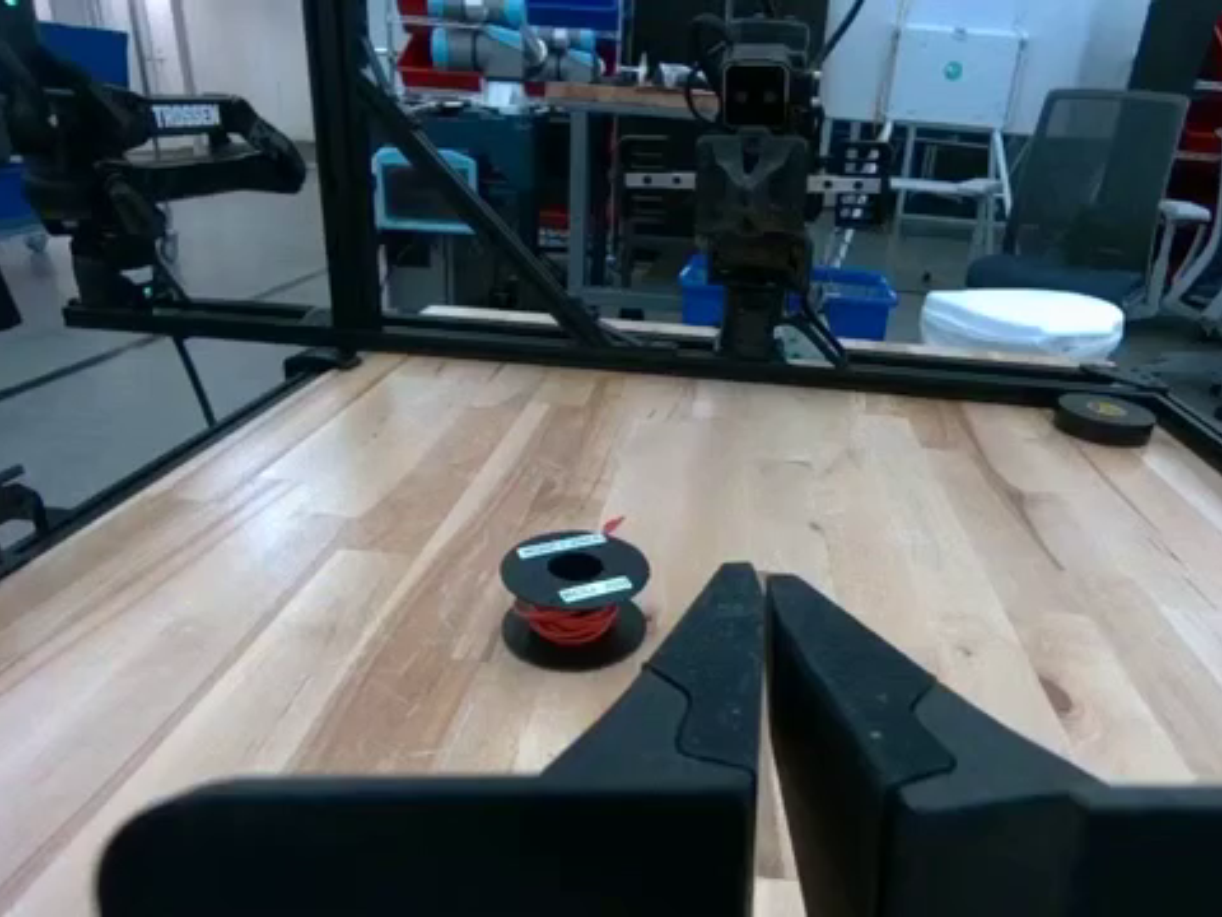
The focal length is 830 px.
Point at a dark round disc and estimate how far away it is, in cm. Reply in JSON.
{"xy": [1098, 419], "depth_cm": 66.3}
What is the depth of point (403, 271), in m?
2.635
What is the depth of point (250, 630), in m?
0.368
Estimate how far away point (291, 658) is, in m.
0.354
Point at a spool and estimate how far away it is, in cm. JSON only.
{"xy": [576, 571], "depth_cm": 38.4}
